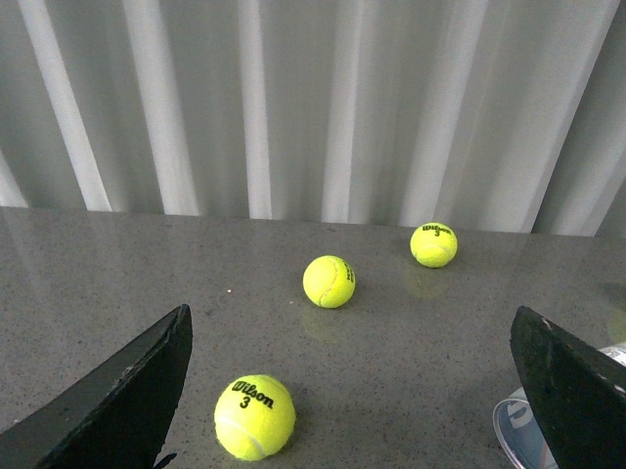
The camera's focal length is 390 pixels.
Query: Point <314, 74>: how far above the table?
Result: around 24.8 centimeters
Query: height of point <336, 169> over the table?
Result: around 10.1 centimeters
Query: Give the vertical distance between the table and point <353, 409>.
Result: around 0.0 centimeters
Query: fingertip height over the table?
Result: around 26.8 centimeters
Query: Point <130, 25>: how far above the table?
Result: around 29.9 centimeters
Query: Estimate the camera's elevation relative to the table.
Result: around 33.9 centimeters
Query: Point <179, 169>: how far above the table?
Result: around 8.8 centimeters
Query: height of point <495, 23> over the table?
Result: around 33.3 centimeters
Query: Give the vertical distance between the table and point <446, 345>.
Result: around 0.0 centimeters
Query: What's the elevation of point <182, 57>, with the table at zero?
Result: around 26.2 centimeters
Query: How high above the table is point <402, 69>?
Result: around 26.3 centimeters
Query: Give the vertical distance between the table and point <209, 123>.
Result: around 16.1 centimeters
